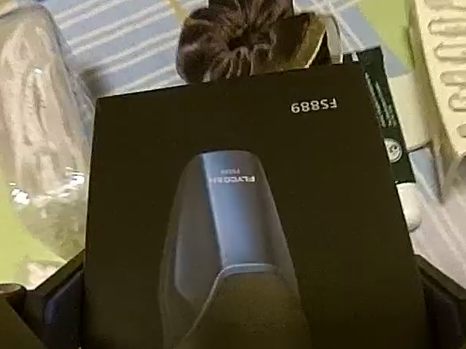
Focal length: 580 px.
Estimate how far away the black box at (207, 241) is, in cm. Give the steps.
Real size ≈ 7.5 cm
Endpoints: (87, 241), (409, 241)
Size in pixels = 409 − 87 = 322 px
Depth = focal length × real size ÷ size in pixels = 580 × 7.5 ÷ 322 = 13.5 cm
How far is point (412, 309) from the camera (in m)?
0.12
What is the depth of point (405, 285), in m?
0.12
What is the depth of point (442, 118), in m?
0.19
